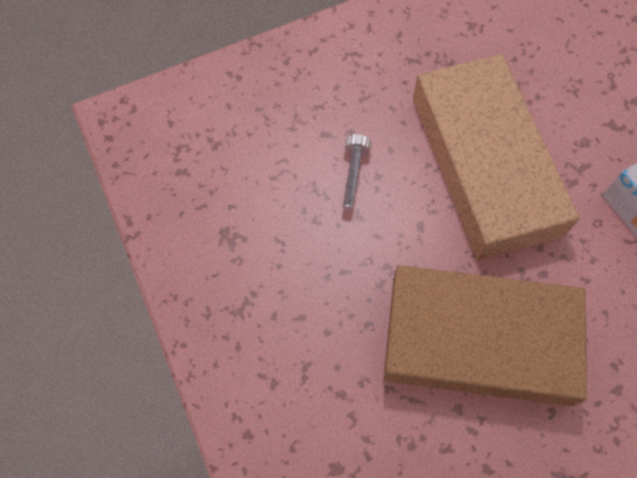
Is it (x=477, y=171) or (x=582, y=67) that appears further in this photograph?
(x=582, y=67)

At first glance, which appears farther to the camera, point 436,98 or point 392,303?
point 436,98

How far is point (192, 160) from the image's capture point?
0.368 metres

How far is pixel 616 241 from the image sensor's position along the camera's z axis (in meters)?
0.346

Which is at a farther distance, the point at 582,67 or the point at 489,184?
the point at 582,67

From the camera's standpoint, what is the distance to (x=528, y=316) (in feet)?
1.016

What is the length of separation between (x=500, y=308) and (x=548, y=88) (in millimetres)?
147

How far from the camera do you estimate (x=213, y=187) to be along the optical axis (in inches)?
14.25

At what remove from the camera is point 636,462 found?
1.001 ft

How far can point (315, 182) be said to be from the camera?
0.362 m

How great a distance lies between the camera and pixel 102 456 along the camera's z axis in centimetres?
104.8

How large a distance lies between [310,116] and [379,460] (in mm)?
189

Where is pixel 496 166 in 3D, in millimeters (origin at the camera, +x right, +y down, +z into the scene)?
(90, -37, 337)

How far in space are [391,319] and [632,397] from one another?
0.121 metres

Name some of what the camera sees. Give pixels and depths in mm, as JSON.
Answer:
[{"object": "box", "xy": [493, 157], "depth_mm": 339}]

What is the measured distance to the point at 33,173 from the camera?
1242 millimetres

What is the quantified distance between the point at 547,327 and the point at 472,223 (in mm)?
63

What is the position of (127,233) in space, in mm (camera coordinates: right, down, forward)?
(-101, -3, 352)
